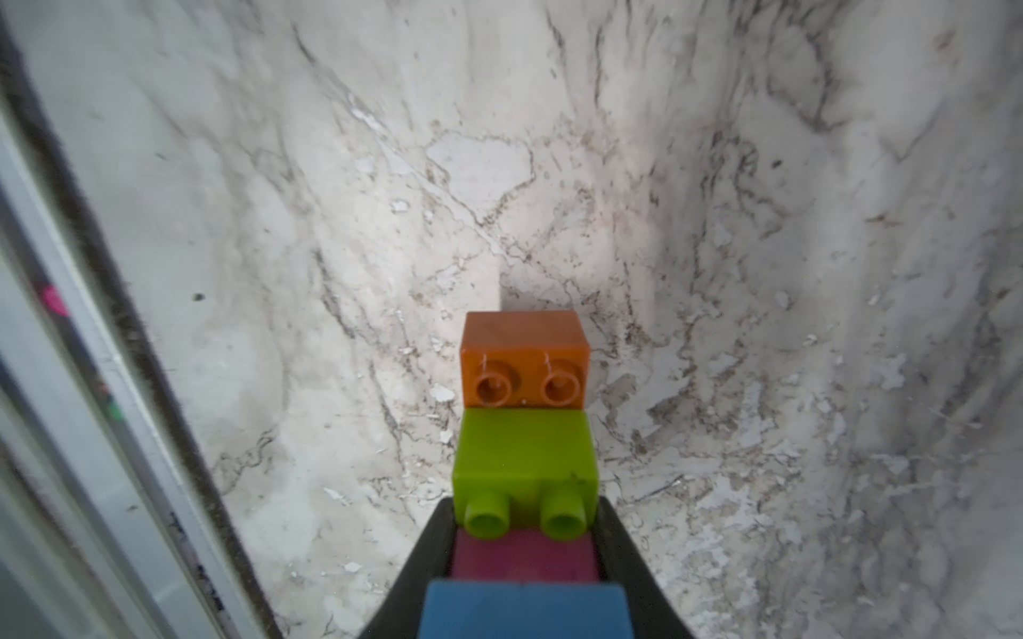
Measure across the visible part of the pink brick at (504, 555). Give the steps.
Real span ~ 2.9 cm
Opposite edges: (453, 554), (597, 557)
Span in pixels = sqrt((597 - 453)**2 + (557 - 554)**2) = 144 px
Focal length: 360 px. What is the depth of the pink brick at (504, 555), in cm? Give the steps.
Distance from the camera = focal length * real span / span in pixels = 360 * 2.9 / 144 = 7.2 cm
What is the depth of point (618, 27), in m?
0.096
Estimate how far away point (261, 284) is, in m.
0.119
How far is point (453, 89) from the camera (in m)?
0.101
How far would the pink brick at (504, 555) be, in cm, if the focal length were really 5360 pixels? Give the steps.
Distance from the camera = focal length * real span / span in pixels = 5360 * 2.9 / 144 = 107.9 cm
